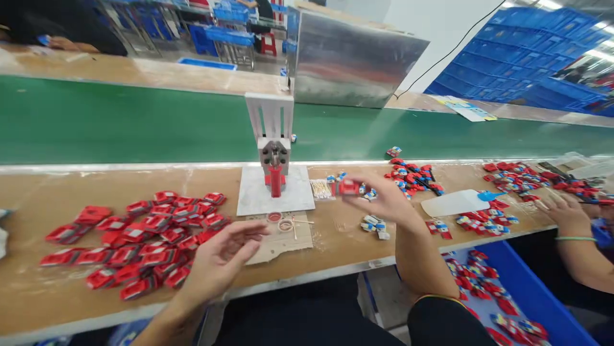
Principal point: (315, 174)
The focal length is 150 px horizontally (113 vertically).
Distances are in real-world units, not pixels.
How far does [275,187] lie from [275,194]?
2.2cm

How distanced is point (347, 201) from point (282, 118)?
221 millimetres

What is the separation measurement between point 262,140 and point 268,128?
33 millimetres

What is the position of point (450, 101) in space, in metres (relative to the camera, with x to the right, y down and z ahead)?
(1.181, -0.844, 1.310)

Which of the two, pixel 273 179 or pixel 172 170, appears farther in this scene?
pixel 172 170

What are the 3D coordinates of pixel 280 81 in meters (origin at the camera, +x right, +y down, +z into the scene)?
(-0.232, -0.803, 0.985)

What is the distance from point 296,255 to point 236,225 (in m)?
0.216

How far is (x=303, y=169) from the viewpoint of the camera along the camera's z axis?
1.611 ft

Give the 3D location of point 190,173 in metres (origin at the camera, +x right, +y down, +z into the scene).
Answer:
(-0.361, 0.000, 0.433)

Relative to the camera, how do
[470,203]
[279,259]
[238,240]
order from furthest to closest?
1. [470,203]
2. [279,259]
3. [238,240]

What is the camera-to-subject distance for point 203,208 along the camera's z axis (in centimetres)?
35.2

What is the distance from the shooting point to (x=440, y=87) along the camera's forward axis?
1.558 meters

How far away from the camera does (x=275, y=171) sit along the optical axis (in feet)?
0.889

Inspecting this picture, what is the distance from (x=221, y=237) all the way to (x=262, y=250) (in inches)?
7.22

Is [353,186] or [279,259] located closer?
[353,186]

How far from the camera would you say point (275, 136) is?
296mm

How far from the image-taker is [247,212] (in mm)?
371

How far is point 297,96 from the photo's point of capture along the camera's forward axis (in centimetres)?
78.0

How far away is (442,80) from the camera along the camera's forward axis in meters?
1.509

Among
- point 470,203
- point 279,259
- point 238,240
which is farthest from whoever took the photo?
point 470,203

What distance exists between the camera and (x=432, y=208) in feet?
1.602

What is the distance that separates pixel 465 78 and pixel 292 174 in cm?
215.0
